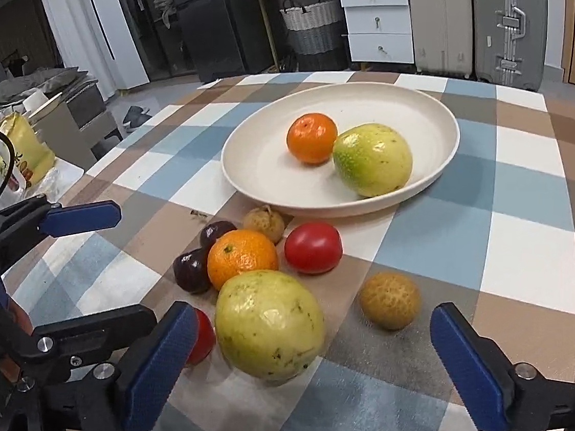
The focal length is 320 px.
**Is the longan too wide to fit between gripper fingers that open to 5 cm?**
No

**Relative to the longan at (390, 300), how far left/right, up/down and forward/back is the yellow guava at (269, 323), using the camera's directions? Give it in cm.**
Left: 5.6 cm, down: 0.5 cm, back: 2.2 cm

